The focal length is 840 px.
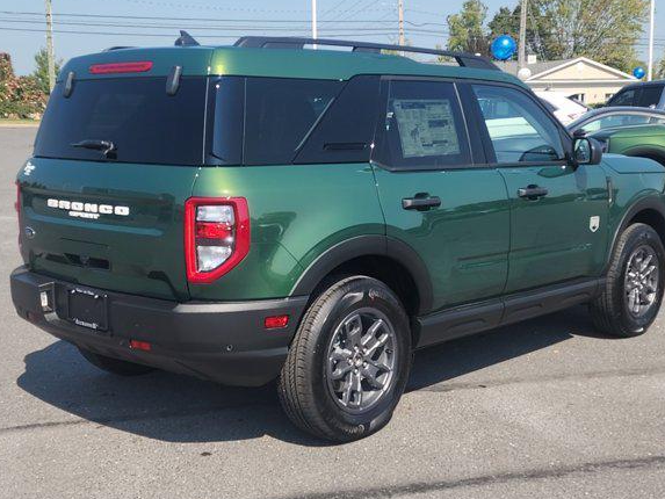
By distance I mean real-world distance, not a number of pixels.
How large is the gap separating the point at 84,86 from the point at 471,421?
8.88ft

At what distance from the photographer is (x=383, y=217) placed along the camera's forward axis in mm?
4186

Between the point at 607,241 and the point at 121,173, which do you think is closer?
the point at 121,173

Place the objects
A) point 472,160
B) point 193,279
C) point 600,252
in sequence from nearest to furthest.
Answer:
point 193,279 → point 472,160 → point 600,252

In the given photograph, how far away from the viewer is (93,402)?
4.85m

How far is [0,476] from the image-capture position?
386cm

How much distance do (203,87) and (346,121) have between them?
0.78m

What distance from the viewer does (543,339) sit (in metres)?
6.17

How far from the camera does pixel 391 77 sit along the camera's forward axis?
14.8ft

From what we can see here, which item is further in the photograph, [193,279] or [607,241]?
[607,241]

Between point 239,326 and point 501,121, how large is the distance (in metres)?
2.39

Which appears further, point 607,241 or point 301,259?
point 607,241

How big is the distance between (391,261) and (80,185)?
1.60 m

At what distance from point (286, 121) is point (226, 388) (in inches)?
73.1

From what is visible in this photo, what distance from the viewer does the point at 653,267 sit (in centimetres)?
625

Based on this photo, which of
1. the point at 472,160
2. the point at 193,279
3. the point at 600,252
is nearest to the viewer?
the point at 193,279

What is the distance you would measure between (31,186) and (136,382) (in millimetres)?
1451

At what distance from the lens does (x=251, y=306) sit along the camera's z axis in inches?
146

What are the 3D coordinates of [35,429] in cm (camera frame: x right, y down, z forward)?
(-156, 95, 443)

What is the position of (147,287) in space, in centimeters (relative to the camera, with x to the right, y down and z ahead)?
(-84, 17, 385)

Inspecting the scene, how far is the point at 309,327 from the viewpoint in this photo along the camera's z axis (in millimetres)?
3946

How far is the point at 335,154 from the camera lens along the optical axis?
162 inches

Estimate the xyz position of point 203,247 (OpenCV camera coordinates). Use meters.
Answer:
(-0.56, -0.01, 3.67)
